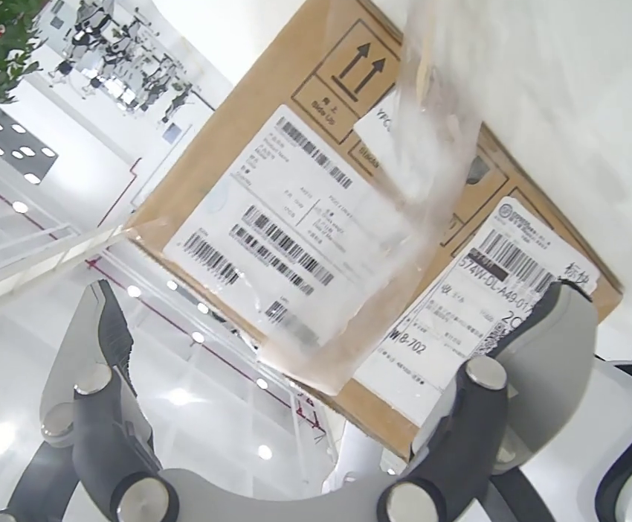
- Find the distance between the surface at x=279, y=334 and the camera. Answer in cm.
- 19.5 cm
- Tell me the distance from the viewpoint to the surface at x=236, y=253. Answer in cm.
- 18.3 cm
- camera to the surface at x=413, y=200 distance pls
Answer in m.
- 0.183 m
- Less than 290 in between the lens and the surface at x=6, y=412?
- Yes
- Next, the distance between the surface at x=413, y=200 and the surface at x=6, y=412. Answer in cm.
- 463.6 cm
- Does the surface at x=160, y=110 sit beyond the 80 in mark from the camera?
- Yes
